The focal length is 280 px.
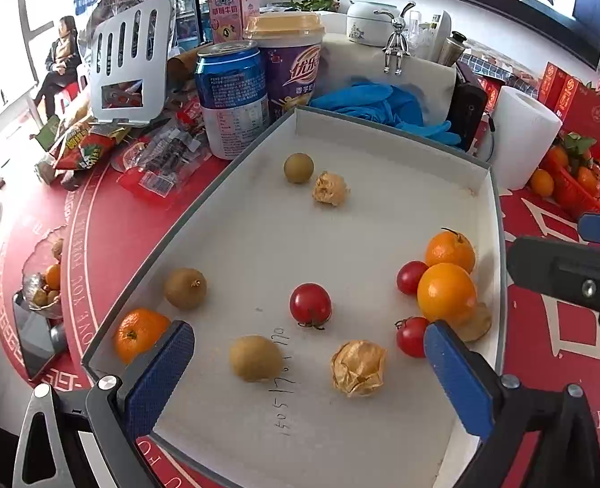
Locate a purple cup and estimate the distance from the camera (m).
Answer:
[288, 68], 0.217 m

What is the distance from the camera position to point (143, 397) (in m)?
0.064

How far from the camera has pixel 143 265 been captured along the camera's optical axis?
0.144 metres

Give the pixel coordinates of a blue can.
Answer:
(231,96)

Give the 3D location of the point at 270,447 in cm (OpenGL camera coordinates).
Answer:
(-1.6, -10.5, -11.3)

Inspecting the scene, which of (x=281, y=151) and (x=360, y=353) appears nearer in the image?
(x=360, y=353)

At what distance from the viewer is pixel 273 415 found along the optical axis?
124 millimetres

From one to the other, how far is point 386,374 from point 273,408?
2.53 inches

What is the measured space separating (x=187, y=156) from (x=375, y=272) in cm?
20.6

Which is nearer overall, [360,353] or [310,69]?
[360,353]

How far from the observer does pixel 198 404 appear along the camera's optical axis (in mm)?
126

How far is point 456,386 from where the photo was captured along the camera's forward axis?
0.072 meters

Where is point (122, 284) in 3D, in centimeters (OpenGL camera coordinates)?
(-13.5, -3.1, -17.7)

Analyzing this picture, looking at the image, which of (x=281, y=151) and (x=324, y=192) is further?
(x=281, y=151)

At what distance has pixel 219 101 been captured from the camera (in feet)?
0.660

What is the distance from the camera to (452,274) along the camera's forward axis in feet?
0.424

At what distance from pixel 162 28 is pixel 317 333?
27.6 cm

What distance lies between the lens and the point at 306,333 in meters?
0.153

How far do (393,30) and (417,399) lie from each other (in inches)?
11.98
